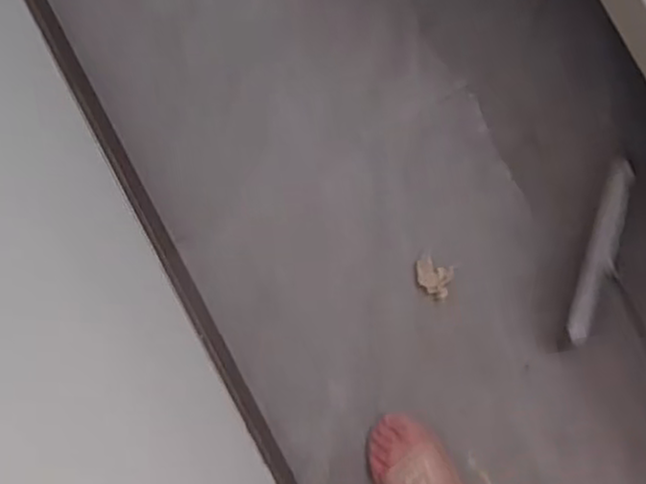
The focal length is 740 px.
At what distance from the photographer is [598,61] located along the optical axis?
1117 millimetres

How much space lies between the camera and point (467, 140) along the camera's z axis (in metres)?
1.143

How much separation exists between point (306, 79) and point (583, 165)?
44.4 centimetres

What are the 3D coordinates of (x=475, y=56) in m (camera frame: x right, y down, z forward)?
(0.236, -0.288, 1.139)

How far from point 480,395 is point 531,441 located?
4.25 inches

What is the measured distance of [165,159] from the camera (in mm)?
1151

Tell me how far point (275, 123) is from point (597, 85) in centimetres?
49.6

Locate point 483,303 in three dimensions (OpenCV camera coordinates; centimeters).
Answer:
(25.0, 9.6, 114.9)

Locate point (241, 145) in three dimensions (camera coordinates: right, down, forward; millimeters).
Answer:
(-126, -150, 1154)

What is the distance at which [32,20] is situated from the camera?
3.529 ft

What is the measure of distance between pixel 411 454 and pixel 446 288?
0.832 ft

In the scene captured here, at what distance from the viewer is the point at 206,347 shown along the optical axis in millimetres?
1066

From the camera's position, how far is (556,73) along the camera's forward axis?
1126 mm

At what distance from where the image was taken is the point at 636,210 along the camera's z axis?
120.3 cm

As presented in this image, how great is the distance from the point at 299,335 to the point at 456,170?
1.157 feet

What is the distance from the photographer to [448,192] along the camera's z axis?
114.3 centimetres

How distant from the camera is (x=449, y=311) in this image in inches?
45.06

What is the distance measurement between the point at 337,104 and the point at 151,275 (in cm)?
38.7
